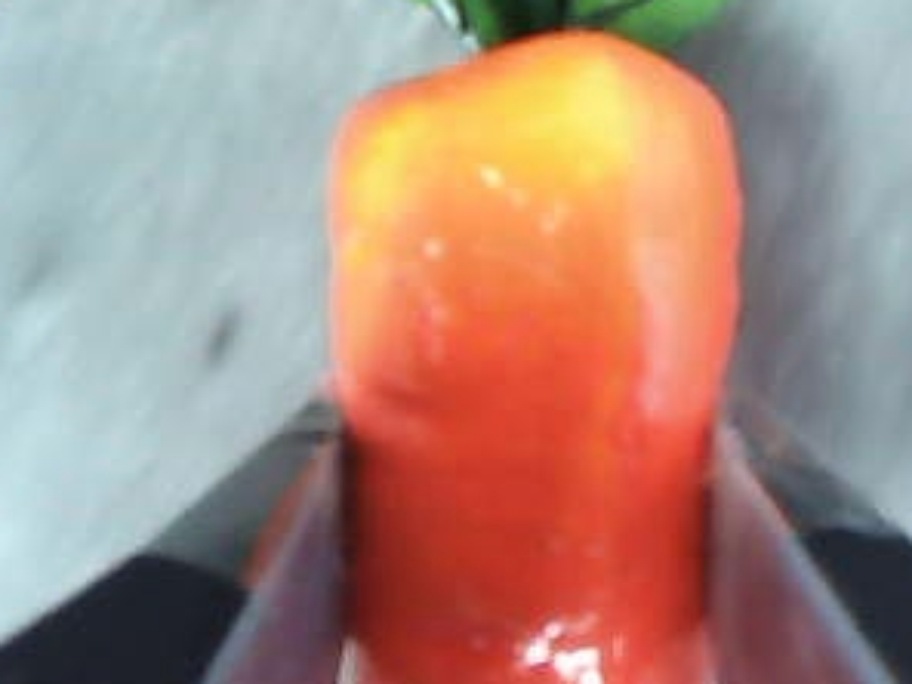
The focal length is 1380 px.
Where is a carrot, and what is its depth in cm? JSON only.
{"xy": [537, 195], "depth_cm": 11.3}
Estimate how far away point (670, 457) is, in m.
0.115
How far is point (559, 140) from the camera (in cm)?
11.4
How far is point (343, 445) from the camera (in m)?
0.121
